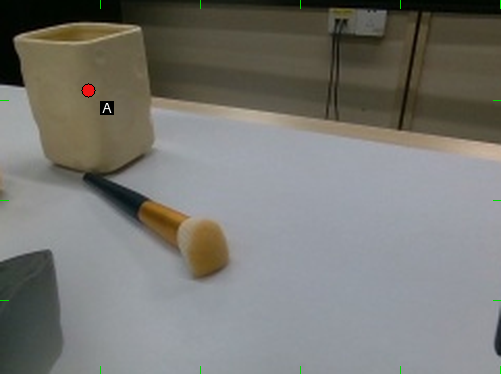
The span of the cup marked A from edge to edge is 3.8 in.
